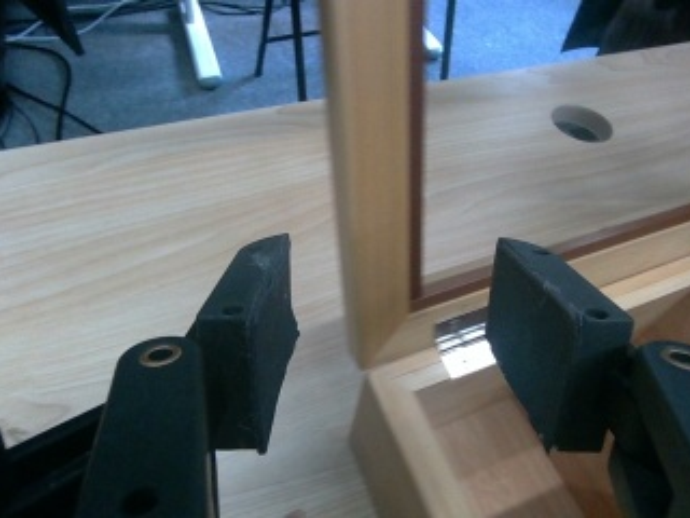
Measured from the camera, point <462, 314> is 16.2 centimeters away.
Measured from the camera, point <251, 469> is 20.1 centimeters away.
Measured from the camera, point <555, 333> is 7.9 centimeters away.
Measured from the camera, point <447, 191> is 31.7 centimeters away.
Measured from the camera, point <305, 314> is 25.0 centimeters away.
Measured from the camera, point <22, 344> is 22.9 centimeters away.
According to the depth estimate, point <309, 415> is 21.8 centimeters from the camera.
